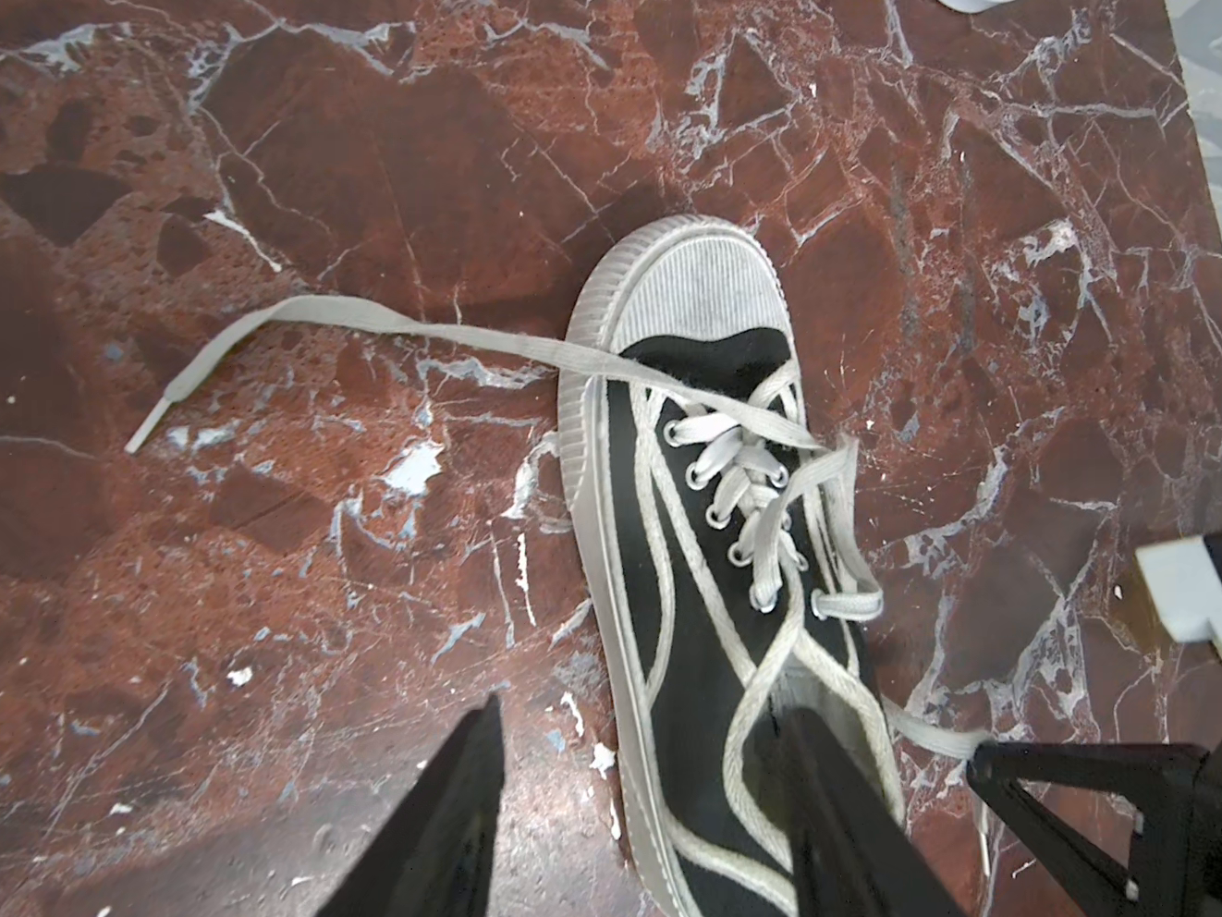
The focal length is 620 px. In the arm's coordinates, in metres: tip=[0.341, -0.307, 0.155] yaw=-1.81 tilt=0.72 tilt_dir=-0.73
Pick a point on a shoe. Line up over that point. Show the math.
Shoe: pixel (733, 590)
Going straight down, the gripper lands at: (477, 602)
Error right in the picture ~ 0.068 m
Error up in the picture ~ 0.008 m
Picture right, in the arm's axes = (cos(yaw), sin(yaw)) = (cos(-1.81), sin(-1.81)) = (-0.237, -0.972)
Picture up, in the arm's axes = (-sin(yaw), cos(yaw)) = (0.972, -0.237)
Move = error right * picture right + error up * picture up = 0.068 * (-0.237, -0.972) + 0.008 * (0.972, -0.237) = (-0.008, -0.068) m
Goal = tip + move = (0.341, -0.307) + (-0.008, -0.068) = (0.333, -0.375) m
Distance to move = sqrt((-0.008)**2 + (-0.068)**2) = 0.068 m
Lined up before moving (within 0.02 m)? 0.068 >= 0.02, so no
